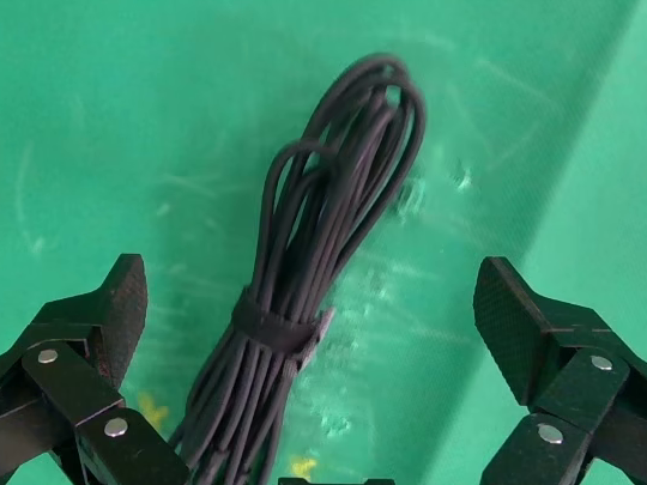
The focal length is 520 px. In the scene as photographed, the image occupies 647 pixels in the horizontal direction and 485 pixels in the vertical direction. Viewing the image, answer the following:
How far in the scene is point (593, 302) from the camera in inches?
8.16

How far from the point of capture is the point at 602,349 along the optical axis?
11.4cm

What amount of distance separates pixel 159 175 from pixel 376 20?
0.10 m

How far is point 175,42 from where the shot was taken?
179 millimetres

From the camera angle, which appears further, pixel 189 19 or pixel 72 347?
pixel 189 19

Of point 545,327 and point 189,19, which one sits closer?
point 545,327

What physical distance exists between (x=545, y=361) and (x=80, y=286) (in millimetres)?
156

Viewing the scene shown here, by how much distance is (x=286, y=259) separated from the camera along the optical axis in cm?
18.0

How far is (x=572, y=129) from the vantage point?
19.7 centimetres

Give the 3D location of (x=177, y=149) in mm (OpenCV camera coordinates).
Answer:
(-53, -34, 184)

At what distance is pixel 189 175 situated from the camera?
18.6 centimetres

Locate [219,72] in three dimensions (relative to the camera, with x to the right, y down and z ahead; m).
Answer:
(-0.037, -0.060, 0.182)

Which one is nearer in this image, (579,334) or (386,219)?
(579,334)

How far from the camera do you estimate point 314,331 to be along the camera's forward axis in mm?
187

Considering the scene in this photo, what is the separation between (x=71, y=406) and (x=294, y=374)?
10.8 centimetres

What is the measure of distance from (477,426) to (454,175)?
0.10m

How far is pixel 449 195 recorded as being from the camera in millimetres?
196

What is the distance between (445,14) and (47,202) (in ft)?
0.52

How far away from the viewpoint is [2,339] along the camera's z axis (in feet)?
0.62

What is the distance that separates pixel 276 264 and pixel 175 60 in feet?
0.26

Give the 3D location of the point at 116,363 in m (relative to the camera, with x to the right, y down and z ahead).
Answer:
(-0.051, 0.030, 0.124)
